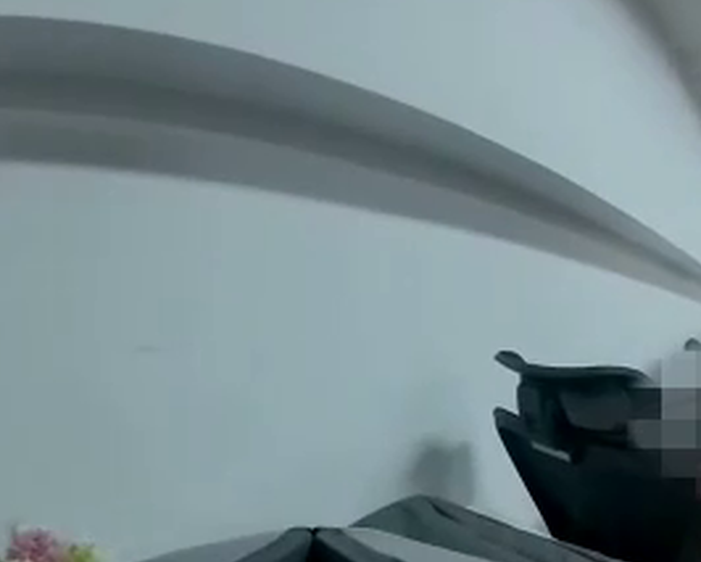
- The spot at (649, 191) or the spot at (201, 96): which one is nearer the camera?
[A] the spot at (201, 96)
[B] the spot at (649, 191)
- A
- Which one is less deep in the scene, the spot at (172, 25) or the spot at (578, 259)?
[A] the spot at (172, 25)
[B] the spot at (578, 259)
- A
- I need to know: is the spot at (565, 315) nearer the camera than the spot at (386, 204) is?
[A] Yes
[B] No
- B
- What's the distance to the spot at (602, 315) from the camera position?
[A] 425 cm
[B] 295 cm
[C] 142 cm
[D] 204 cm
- C
